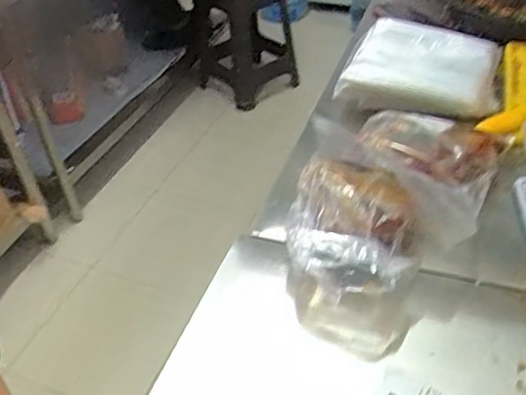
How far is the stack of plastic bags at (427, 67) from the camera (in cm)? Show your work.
Opposite edges: (333, 89), (500, 104)
Actual size ~ 27.2 cm
Size in pixels = sqrt((500 - 333)**2 + (104 - 89)**2) = 168 px
Focal length ~ 550 px
Distance from the camera = focal length * actual size / size in pixels = 550 * 27.2 / 168 = 89.0 cm
